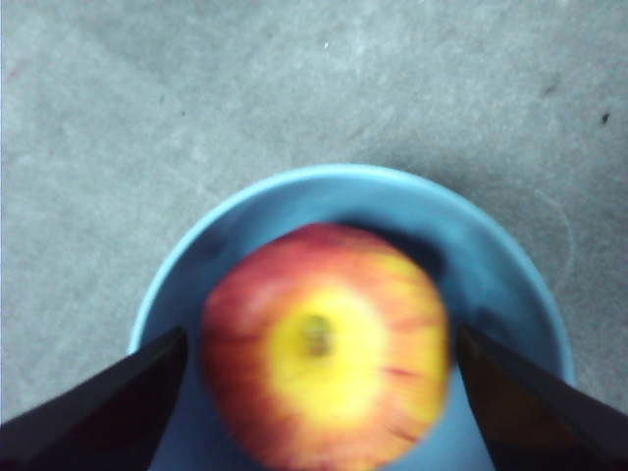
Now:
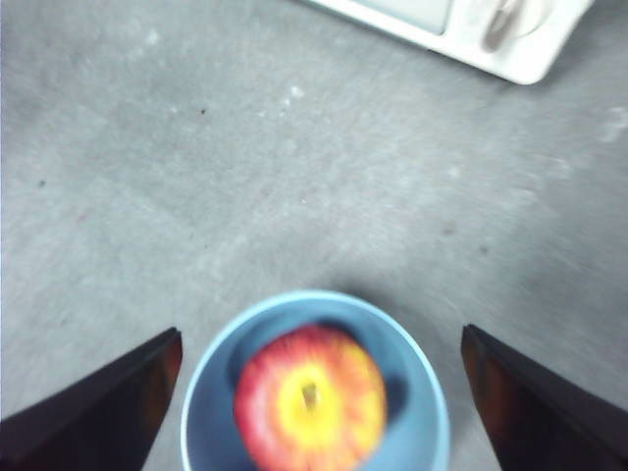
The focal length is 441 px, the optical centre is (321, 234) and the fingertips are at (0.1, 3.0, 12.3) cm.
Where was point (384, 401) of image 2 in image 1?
[447, 342]
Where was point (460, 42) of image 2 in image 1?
out of view
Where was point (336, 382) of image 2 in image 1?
[363, 315]
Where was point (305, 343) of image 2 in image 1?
[315, 251]
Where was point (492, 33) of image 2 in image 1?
out of view
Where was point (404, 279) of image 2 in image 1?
[478, 162]
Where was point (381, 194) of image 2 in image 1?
[445, 33]
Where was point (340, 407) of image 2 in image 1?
[371, 358]
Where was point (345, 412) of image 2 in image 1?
[380, 365]
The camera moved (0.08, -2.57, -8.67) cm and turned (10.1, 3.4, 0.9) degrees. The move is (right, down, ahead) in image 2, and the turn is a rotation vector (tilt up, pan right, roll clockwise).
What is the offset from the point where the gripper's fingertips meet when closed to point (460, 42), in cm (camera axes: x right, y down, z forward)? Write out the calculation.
Same point in image 1: out of view, so can't triangulate
Estimated depth ~ 27.3 cm
Right of the camera = (x - centre x) * depth / focal length = (460 - 321) * 27.3 / 441 = 8.6 cm
Down from the camera = (y - centre y) * depth / focal length = (42 - 234) * 27.3 / 441 = -11.9 cm
From the fingertips = (right, down, depth) - fingertips = (8.6, -11.9, 27.3) - (0.1, 3.0, 12.3) = (8.5, -14.9, 15.0) cm
Is that point where the fingertips would close? no
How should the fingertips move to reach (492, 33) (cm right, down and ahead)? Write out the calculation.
Same point in image 1: out of view, so can't triangulate
Estimated depth ~ 23.3 cm
Right of the camera ~ 8.9 cm
Down from the camera ~ -10.5 cm
From the fingertips = (right, down, depth) - fingertips = (8.9, -10.5, 23.3) - (0.1, 3.0, 12.3) = (8.8, -13.5, 11.0) cm
Is that point where the fingertips would close? no
